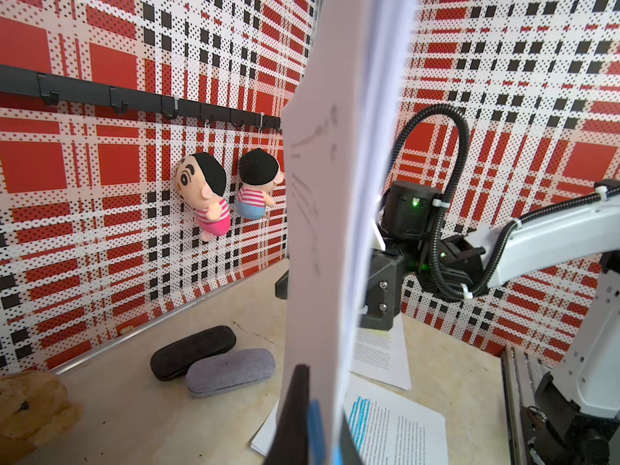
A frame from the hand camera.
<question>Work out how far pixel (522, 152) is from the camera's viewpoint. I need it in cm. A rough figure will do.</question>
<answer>62 cm</answer>
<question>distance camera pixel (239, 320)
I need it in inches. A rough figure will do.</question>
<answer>26 in</answer>
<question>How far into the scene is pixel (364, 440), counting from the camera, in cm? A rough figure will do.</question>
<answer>45 cm</answer>
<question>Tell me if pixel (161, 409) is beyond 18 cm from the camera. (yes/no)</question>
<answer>yes</answer>
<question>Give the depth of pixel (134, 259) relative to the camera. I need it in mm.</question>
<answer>578 mm</answer>
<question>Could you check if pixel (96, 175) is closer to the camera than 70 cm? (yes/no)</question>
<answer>yes</answer>
